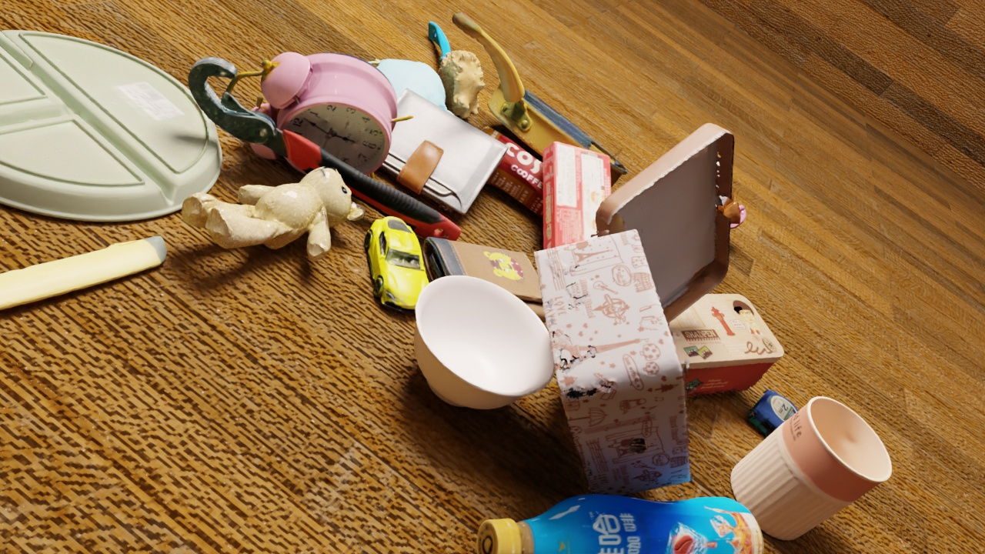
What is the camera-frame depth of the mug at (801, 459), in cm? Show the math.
Edge pixels: (755, 518), (868, 424)
Real span parallel to the image plane ≈ 13.0 cm
Span in the image = √((868 - 755)² + (518 - 424)²) = 147 px
Focal length ≈ 710 px
Depth = focal length × real span / span in the image = 710 × 13.0 / 147 = 62.8 cm
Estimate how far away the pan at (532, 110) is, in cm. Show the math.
Edge pixels: (452, 21), (616, 180)
Real span parallel to the image plane ≈ 26.6 cm
Span in the image = √((616 - 452)² + (180 - 21)²) = 228 px
Depth = focal length × real span / span in the image = 710 × 26.6 / 228 = 82.8 cm
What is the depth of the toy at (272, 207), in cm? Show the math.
Edge pixels: (185, 222), (350, 188)
Real span parallel to the image plane ≈ 13.5 cm
Span in the image = √((350 - 185)² + (222 - 188)²) = 168 px
Depth = focal length × real span / span in the image = 710 × 13.5 / 168 = 57.1 cm
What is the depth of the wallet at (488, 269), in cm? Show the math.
Edge pixels: (423, 247), (540, 290)
Real span parallel to the image plane ≈ 11.7 cm
Span in the image = √((540 - 423)² + (290 - 247)²) = 125 px
Depth = focal length × real span / span in the image = 710 × 11.7 / 125 = 66.5 cm
